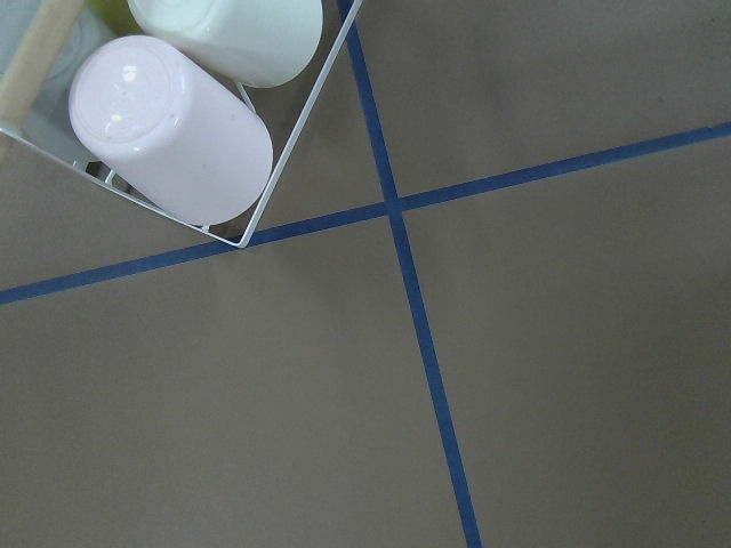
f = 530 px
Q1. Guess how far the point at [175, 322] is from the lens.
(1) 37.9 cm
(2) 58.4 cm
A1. 1

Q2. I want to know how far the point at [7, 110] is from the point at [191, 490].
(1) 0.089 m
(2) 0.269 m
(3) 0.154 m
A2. 2

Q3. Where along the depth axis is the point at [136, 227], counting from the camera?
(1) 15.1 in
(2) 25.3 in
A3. 1

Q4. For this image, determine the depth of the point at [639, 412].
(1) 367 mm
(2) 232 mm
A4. 1

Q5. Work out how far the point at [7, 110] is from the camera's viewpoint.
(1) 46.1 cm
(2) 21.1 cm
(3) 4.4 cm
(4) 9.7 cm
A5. 2

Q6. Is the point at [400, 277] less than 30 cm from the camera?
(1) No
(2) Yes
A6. 1

